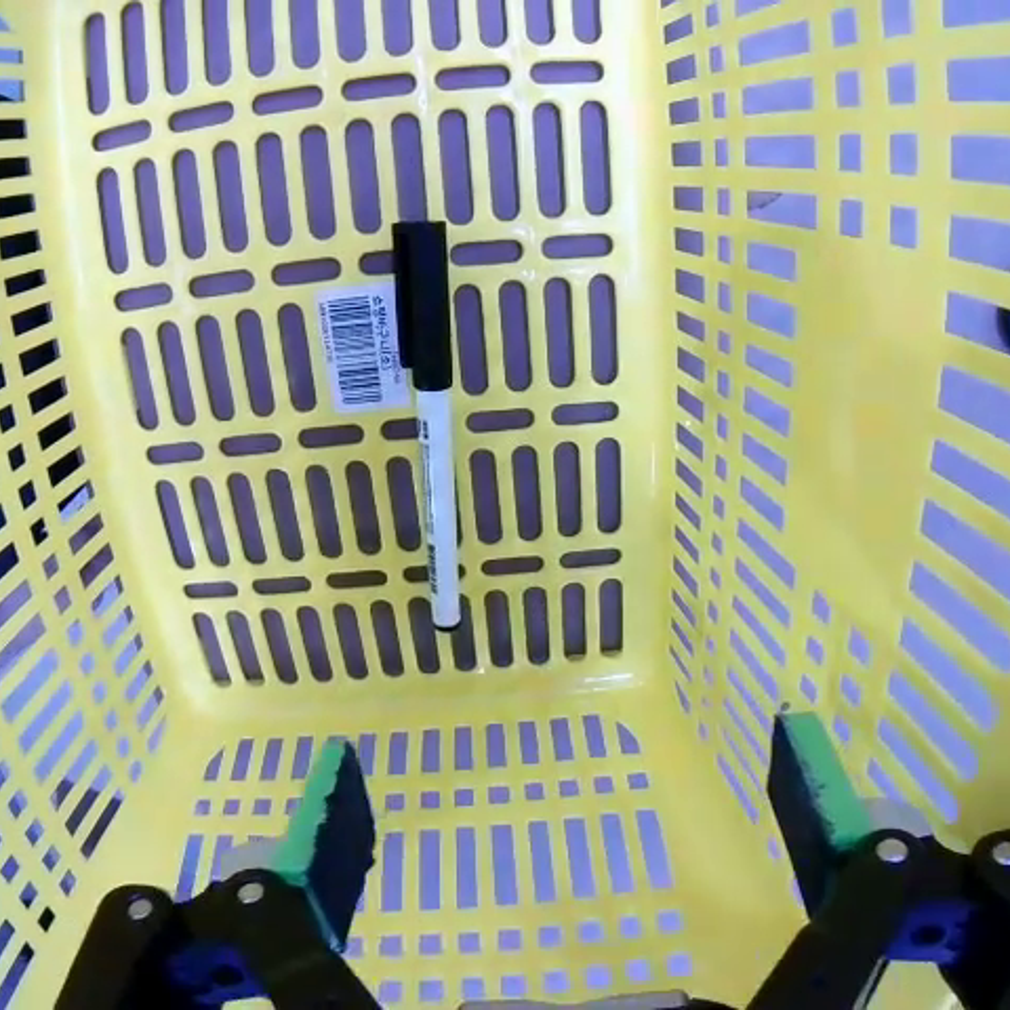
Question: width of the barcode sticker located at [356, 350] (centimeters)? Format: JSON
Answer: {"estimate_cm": 2.3}

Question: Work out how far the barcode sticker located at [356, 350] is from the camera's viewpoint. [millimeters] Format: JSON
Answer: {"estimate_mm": 229}

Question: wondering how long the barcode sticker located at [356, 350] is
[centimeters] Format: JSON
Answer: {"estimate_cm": 4.0}

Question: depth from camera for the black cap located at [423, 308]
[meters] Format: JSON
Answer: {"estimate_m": 0.214}

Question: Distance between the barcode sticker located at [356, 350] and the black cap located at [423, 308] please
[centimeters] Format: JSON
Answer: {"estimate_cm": 2.9}

